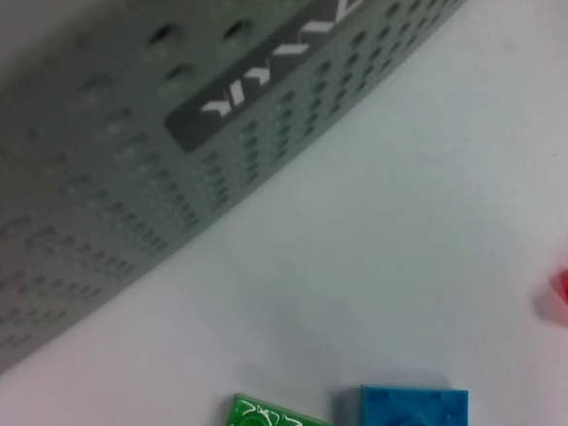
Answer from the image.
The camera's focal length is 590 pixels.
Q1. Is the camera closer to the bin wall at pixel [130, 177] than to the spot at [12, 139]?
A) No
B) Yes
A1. A) No

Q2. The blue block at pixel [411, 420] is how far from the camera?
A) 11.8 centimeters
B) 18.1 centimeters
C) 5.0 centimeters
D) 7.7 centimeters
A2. B) 18.1 centimeters

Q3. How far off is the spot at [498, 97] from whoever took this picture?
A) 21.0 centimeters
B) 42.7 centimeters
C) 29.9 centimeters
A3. A) 21.0 centimeters

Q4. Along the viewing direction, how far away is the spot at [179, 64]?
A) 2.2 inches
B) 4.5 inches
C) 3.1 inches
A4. C) 3.1 inches

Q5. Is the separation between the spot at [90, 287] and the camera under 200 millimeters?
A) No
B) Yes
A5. B) Yes

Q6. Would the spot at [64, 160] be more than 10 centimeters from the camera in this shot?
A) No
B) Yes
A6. A) No

